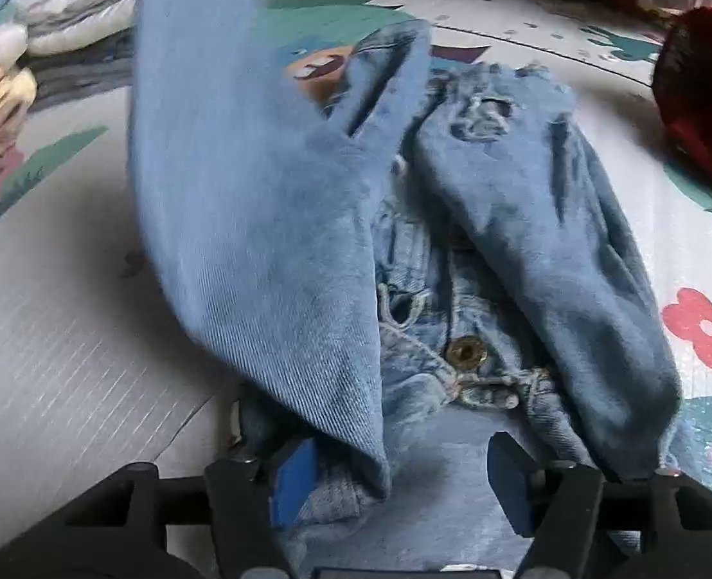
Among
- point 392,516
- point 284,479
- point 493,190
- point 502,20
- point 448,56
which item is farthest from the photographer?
point 502,20

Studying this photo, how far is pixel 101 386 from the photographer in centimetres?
19.5

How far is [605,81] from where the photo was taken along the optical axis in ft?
1.450

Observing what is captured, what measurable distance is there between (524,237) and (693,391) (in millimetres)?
111

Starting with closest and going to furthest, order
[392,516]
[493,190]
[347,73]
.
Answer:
[392,516] → [493,190] → [347,73]

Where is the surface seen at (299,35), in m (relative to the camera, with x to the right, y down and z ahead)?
(-0.072, -0.302, 0.512)

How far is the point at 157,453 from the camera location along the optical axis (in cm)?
17.2

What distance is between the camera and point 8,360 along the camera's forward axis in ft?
0.678

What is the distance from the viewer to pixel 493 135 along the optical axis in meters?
0.273

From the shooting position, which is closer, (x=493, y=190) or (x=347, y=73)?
(x=493, y=190)

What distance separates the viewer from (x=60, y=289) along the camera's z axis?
0.788 ft

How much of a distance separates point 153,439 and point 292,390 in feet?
0.249

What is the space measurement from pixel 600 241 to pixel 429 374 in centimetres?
11.6

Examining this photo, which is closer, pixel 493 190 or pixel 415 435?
pixel 415 435

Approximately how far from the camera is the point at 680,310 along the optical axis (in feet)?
0.703

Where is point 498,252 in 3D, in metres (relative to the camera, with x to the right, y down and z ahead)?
(0.063, -0.017, 0.205)

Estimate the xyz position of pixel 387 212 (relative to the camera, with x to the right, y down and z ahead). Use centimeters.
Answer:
(1.6, -3.9, 24.4)

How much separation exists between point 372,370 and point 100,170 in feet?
0.956

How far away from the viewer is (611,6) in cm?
78.0

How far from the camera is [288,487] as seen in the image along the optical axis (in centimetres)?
10.3

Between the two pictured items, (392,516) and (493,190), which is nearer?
(392,516)

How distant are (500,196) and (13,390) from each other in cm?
26.4

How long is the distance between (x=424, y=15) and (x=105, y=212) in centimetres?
50.9
